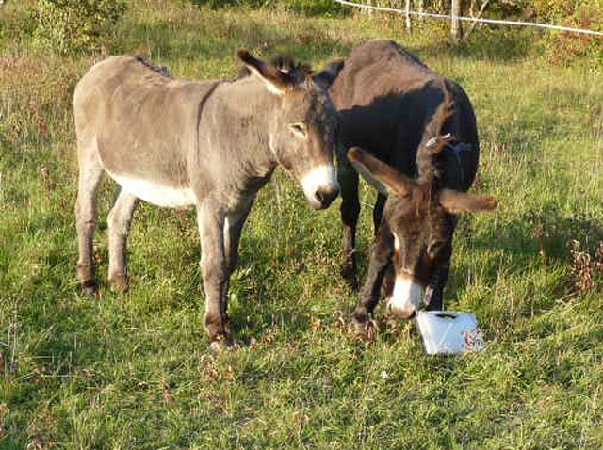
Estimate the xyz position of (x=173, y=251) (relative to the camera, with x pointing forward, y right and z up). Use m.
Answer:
(5.12, -0.98, -0.21)

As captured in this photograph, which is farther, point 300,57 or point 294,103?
point 300,57

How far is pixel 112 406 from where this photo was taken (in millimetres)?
3594

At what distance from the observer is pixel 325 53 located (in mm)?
14039

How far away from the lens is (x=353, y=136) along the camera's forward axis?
511 centimetres

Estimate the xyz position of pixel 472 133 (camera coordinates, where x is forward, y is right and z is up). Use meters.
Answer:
(4.52, 1.17, 0.63)

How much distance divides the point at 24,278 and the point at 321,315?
2140 millimetres

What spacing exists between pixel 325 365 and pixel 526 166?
14.3 ft

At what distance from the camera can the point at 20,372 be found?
12.4 feet

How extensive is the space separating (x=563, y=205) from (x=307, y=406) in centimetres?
395

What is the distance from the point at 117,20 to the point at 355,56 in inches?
302

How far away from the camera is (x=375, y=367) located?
4039 millimetres

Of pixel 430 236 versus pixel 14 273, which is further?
pixel 14 273

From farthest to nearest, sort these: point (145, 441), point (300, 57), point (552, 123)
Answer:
point (300, 57) → point (552, 123) → point (145, 441)

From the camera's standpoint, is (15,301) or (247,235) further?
(247,235)

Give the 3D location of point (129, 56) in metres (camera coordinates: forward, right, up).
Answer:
(5.13, -1.33, 1.31)

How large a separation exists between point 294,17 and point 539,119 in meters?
10.6

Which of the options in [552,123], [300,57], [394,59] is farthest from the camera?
[300,57]

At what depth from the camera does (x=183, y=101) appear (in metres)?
4.32

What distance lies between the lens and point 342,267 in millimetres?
5238

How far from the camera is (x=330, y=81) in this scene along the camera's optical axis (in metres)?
4.00

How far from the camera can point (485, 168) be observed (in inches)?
276

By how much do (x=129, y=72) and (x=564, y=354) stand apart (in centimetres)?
359
